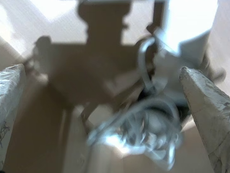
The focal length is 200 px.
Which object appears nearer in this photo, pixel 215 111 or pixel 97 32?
pixel 215 111

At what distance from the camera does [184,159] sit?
0.22 meters

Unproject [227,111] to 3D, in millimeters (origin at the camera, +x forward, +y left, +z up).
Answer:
(90, -46, -10)

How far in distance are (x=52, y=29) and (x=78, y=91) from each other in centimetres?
7.1

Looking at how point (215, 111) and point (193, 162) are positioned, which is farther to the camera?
point (193, 162)

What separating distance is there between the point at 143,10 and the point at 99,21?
38mm

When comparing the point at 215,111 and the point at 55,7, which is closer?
the point at 215,111

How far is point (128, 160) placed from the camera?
0.849ft

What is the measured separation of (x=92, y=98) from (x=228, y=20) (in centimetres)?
14.2

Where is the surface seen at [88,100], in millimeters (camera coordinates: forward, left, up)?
(222, 30, -15)

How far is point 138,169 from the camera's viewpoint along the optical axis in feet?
0.80

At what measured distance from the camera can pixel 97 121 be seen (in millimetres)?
240

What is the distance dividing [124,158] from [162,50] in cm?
14.8

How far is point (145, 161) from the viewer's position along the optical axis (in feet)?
0.80

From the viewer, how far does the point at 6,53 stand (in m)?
0.18

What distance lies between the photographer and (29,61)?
0.19 meters

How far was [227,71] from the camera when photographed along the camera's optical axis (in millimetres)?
210

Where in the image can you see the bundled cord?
(146, 128)
